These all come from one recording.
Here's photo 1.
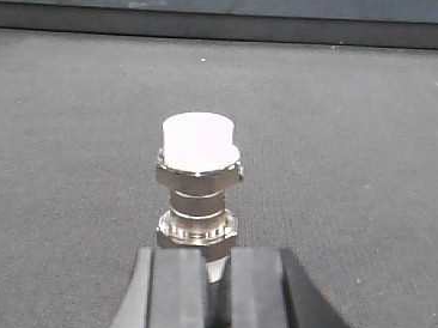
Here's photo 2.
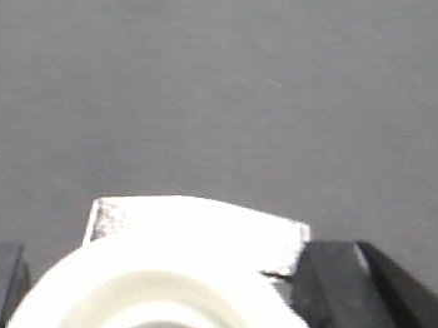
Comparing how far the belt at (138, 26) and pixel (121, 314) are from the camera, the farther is the belt at (138, 26).
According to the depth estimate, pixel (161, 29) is 686 mm from the camera.
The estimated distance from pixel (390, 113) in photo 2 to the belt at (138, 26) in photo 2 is 283 mm.
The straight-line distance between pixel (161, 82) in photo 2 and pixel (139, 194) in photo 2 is 146 mm.
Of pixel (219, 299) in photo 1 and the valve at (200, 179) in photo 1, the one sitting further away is the valve at (200, 179) in photo 1.
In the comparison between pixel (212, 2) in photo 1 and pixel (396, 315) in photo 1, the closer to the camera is pixel (396, 315) in photo 1.
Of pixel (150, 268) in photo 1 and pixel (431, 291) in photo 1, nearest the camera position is pixel (150, 268) in photo 1.
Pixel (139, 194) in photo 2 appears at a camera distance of 535 mm.
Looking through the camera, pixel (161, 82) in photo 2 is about 629 mm away.
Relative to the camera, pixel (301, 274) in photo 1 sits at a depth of 103 mm.
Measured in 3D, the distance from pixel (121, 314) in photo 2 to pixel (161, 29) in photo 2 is 615 mm.
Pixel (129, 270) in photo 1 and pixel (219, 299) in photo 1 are 270 mm apart.
